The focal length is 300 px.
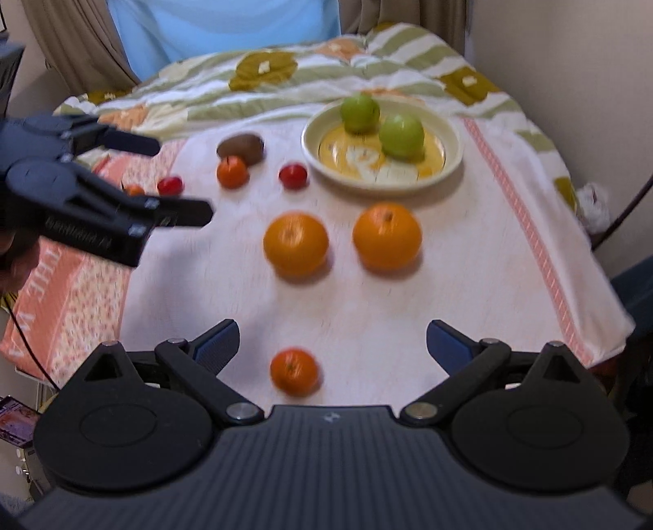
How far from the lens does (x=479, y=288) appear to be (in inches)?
10.43

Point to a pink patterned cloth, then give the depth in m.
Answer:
(77, 285), 0.291 m

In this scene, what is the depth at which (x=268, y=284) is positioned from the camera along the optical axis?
0.928 feet

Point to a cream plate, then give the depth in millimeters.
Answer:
(448,163), 338 millimeters

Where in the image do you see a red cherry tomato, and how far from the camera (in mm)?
[292, 175], 339 mm

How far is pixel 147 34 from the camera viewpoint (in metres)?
1.08

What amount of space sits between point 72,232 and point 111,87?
172.5 cm

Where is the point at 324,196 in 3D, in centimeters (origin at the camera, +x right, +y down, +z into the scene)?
(-0.7, -6.2, 34.1)

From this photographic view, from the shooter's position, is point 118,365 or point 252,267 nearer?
point 118,365

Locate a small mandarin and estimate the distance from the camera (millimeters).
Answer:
(232, 172), 349 millimeters

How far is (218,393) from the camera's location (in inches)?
2.49

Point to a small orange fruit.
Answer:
(134,190)

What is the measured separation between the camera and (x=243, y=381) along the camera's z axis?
0.762 feet

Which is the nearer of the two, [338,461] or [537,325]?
[338,461]

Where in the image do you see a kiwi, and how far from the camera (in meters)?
(240, 149), 0.367 meters

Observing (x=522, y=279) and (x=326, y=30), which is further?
(x=326, y=30)

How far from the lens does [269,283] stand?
284mm

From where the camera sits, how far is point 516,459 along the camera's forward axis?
37 mm

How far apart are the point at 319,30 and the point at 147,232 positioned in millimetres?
1610

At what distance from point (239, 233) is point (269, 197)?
5.9 centimetres

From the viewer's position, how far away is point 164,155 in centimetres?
43.2

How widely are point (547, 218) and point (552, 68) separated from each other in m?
0.86

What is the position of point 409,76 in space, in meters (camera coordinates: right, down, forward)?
(0.244, -0.534, 0.801)
